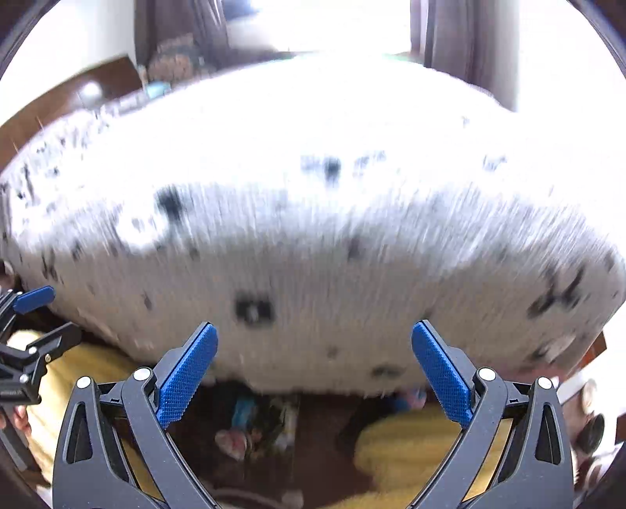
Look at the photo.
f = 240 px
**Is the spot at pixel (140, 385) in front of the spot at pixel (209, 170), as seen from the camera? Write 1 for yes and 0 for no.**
1

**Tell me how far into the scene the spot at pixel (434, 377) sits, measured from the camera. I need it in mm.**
Roughly 82 millimetres.

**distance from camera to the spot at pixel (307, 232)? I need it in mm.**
Roughly 151 millimetres.

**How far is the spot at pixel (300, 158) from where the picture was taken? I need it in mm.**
Roughly 206 millimetres.

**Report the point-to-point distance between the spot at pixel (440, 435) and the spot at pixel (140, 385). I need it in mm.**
Roughly 322 millimetres.

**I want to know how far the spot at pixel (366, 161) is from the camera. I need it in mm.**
Roughly 193 millimetres.

